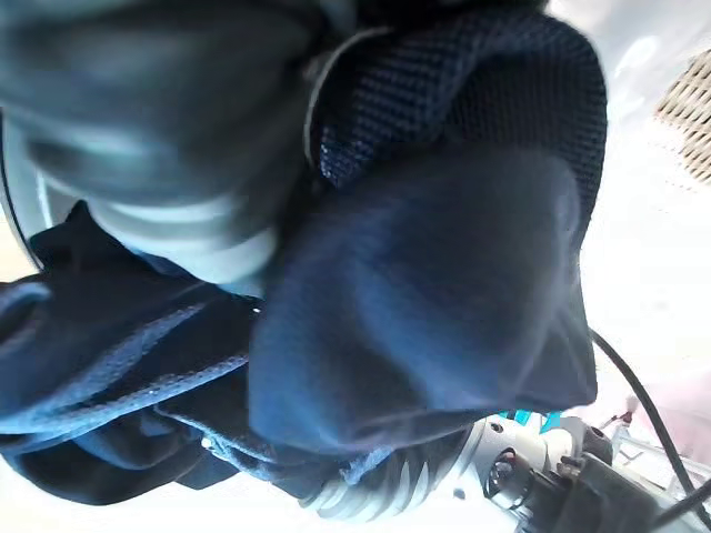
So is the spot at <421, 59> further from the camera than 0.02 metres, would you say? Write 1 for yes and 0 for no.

1

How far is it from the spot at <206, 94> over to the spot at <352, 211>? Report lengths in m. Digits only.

0.029

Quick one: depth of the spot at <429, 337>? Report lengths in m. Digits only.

0.069

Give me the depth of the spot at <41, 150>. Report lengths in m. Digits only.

0.055

